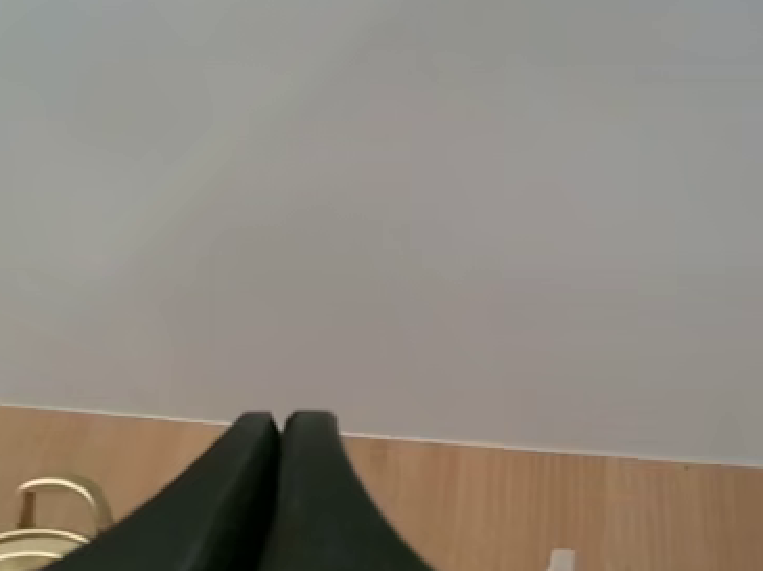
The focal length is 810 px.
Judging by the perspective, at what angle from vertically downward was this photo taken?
47 degrees
